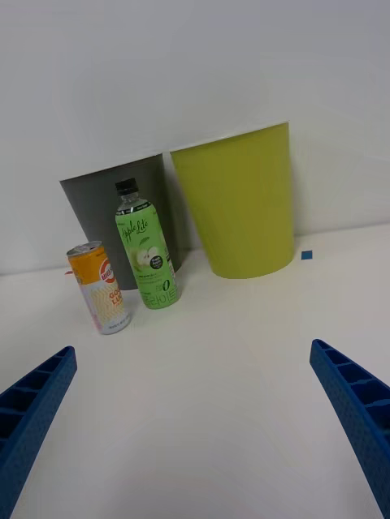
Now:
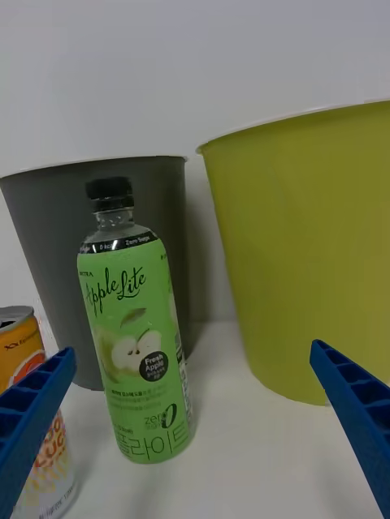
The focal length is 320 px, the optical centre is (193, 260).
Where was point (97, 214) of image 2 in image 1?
[121, 197]
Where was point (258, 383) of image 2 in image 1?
[214, 275]
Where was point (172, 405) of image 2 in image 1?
[167, 280]
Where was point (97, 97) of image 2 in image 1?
[102, 114]
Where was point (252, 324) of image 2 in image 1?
[205, 243]
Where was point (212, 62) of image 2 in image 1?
[171, 87]
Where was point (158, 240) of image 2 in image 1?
[151, 205]
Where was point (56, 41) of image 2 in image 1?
[70, 80]
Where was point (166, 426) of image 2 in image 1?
[165, 289]
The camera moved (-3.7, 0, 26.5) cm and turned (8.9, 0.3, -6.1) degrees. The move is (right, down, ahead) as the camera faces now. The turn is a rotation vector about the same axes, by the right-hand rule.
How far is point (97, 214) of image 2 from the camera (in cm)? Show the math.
In image 1: (121, 197)
Lens distortion: small
With the camera's turn undone = (121, 197) rotated by (-8.9, -0.3, 6.1) degrees = (125, 240)
Disparity in x = 125 - 97 = 28 px
Pixels from centre = 125 - 193 = -68 px
Depth = (focal length * move right - pixels from centre * move ahead) / disparity = (320 * (-3.7) - (-68) * 26.5) / 28 = (-1184 - (-1802)) / 28 = 618 / 28 = 22.1 cm
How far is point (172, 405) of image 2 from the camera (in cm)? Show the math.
In image 1: (167, 280)
Lens distortion: small
With the camera's turn undone = (167, 280) rotated by (-8.9, -0.3, 6.1) degrees = (160, 328)
Disparity in y = 328 - 405 = -77 px
Pixels from centre = 328 - 260 = 68 px
Depth = (focal length * move down - pixels from centre * move ahead) / disparity = (320 * 0 - 68 * 26.5) / (-77) = (0 - 1802) / (-77) = -1802 / (-77) = 23.4 cm
